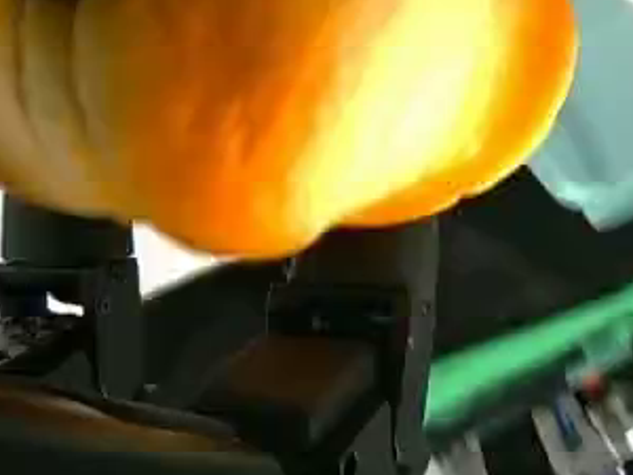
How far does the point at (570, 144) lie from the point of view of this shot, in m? Somewhere near 0.361 metres.
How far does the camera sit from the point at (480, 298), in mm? I'd estimate 755 millimetres.
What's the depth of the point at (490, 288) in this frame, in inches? Approximately 29.9 inches.
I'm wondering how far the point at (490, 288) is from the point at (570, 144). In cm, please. 41.0 centimetres or so.
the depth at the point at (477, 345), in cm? About 74.1 centimetres.
